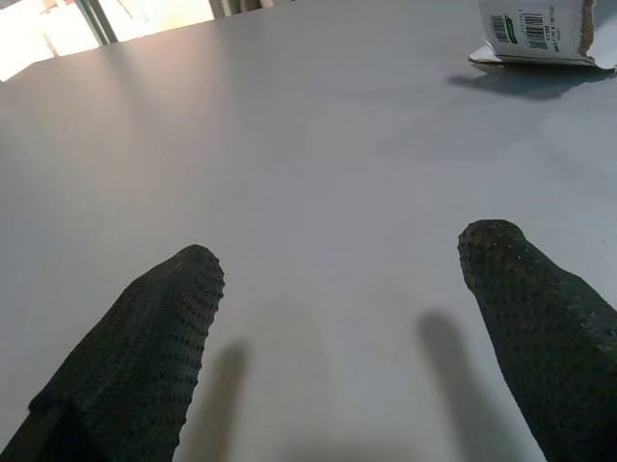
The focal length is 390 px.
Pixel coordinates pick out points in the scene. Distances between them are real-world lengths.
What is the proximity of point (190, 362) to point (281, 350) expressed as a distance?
0.063m

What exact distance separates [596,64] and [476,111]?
72mm

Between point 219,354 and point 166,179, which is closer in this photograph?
point 219,354

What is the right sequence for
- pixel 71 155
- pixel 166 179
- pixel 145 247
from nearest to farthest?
pixel 145 247, pixel 166 179, pixel 71 155

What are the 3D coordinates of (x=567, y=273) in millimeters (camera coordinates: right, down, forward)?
(47, 8, 71)

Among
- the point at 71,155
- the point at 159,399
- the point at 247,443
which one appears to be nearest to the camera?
the point at 159,399

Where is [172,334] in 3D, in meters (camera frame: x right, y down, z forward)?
(-0.025, 0.019, 0.071)

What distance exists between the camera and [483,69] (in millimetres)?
265

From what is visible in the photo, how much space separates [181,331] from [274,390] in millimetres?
64

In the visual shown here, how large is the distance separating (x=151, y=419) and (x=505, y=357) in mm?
68

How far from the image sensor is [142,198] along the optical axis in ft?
0.780

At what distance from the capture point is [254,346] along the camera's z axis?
0.463ft

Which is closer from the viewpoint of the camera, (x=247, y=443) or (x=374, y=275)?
(x=247, y=443)

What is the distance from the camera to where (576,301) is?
0.210 ft

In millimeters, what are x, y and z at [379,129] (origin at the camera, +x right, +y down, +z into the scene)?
(42, -61, 237)

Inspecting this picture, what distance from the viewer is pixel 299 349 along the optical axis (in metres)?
0.136

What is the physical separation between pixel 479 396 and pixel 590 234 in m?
0.080

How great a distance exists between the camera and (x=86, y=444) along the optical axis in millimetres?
54

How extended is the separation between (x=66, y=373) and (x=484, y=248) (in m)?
0.083

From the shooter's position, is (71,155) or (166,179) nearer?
(166,179)

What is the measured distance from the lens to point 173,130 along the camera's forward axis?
1.004 ft

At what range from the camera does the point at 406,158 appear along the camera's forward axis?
20.8 cm

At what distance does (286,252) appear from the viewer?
0.173 meters
